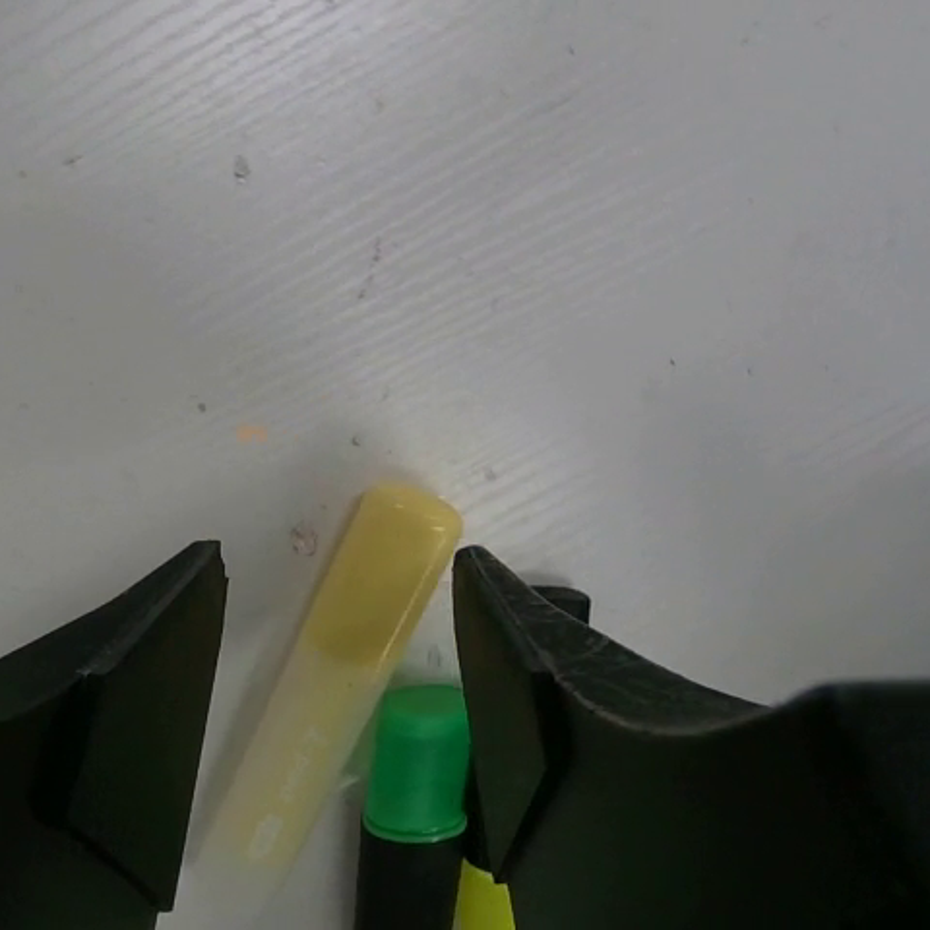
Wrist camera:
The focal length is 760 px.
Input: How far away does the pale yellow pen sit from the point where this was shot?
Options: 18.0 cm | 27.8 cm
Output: 18.0 cm
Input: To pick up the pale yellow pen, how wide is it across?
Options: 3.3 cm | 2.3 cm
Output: 2.3 cm
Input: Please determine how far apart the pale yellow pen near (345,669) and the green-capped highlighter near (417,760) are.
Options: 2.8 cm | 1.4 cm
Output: 2.8 cm
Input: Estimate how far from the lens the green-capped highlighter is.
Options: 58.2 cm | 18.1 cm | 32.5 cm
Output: 18.1 cm
